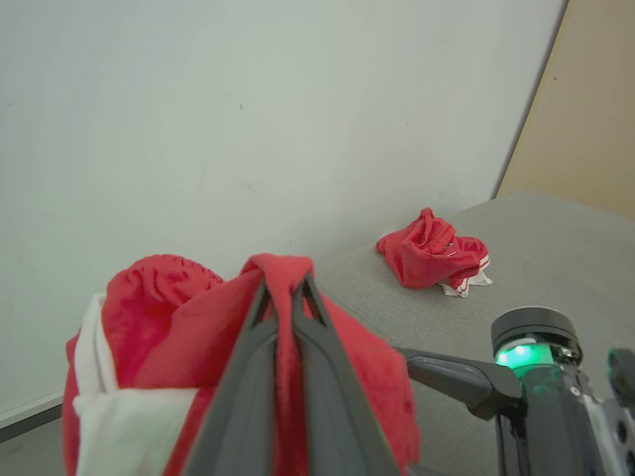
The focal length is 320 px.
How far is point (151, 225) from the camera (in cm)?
62.4
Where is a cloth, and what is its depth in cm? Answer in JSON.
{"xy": [433, 256], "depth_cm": 49.3}
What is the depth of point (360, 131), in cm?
85.6
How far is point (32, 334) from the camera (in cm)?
57.4
